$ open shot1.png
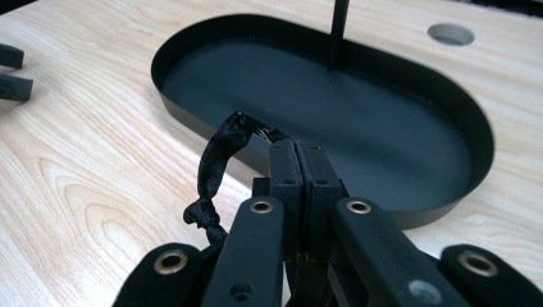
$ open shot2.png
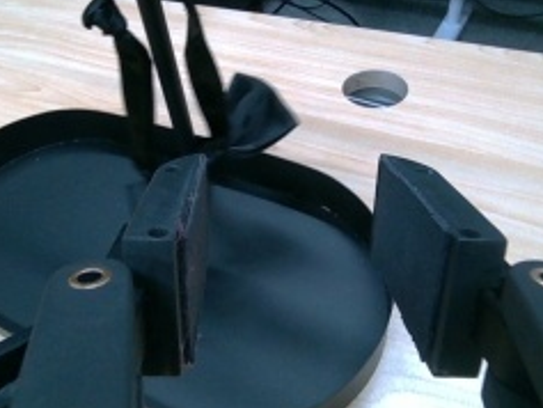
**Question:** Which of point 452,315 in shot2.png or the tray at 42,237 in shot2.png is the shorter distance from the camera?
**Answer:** point 452,315 in shot2.png

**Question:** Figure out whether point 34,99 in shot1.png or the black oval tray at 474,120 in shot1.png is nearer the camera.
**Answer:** black oval tray at 474,120 in shot1.png

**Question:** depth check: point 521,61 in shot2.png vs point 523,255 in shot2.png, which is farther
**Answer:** point 521,61 in shot2.png

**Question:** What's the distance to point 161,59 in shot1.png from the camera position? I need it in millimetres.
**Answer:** 279

